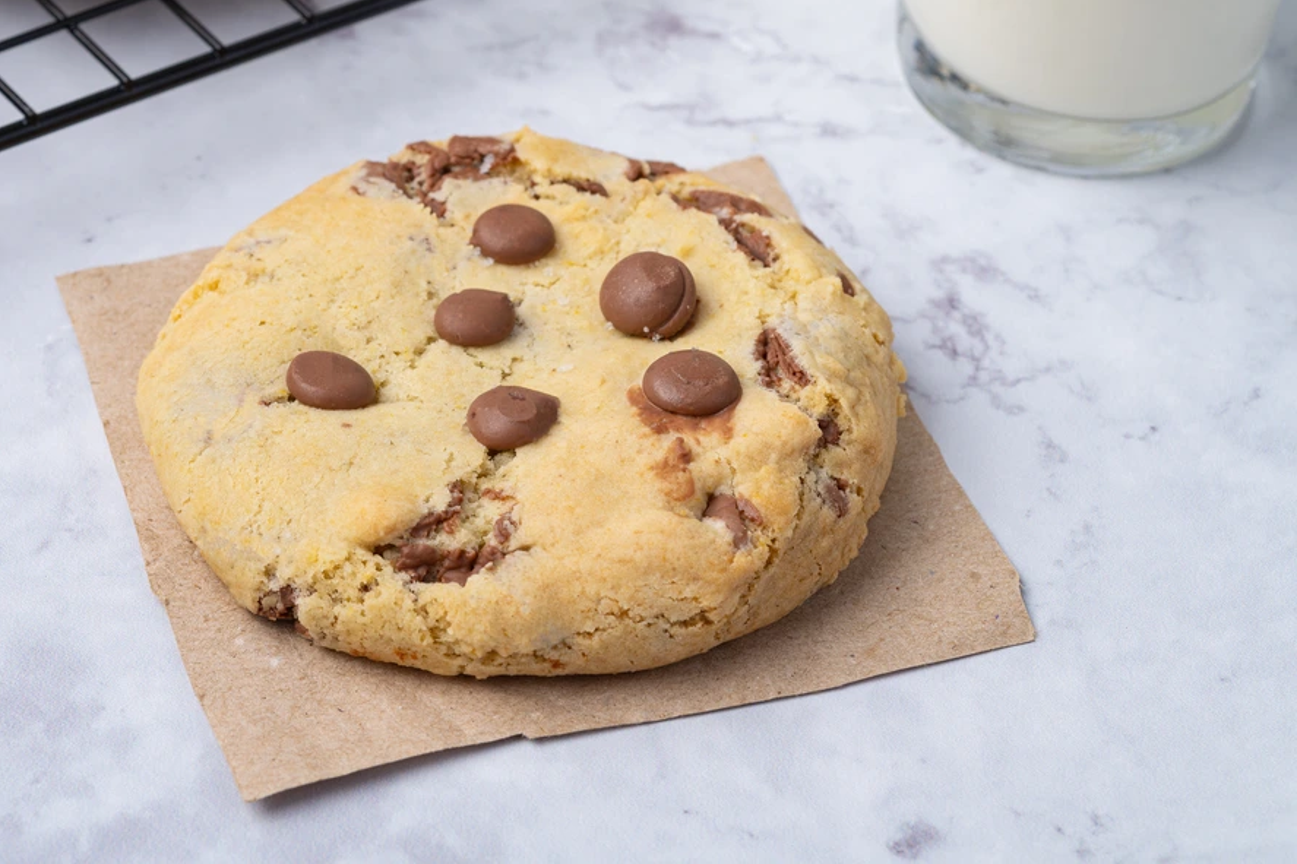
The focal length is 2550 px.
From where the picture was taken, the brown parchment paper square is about 31.1 cm away.
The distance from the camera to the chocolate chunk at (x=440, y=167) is 35.6 cm.
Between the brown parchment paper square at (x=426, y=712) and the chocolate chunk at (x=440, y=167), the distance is 8.2 cm.
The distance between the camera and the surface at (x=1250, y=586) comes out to 32.9 cm.
